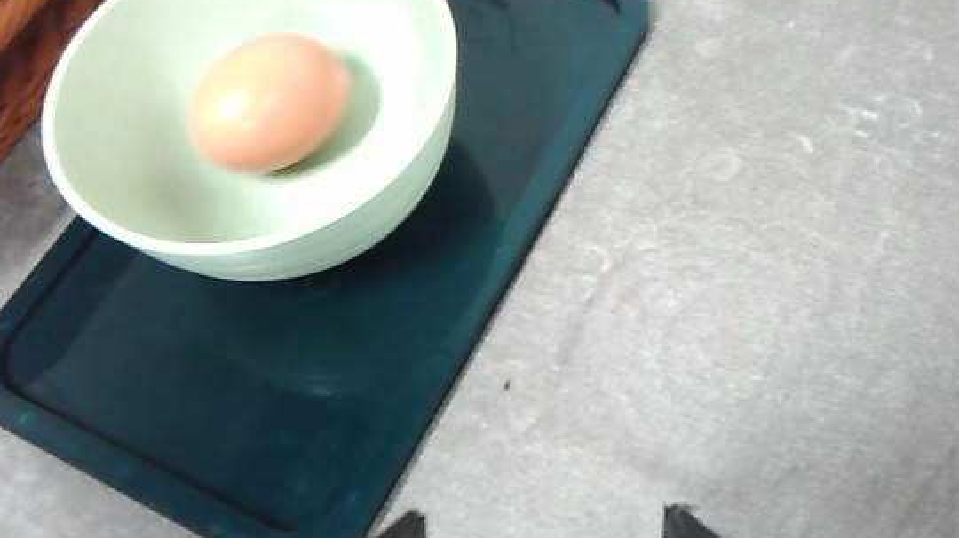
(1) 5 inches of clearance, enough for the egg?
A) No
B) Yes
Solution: B) Yes
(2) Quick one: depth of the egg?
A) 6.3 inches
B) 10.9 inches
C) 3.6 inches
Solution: B) 10.9 inches
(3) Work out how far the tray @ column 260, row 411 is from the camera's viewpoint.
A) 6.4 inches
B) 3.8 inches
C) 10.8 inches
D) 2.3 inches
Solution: C) 10.8 inches
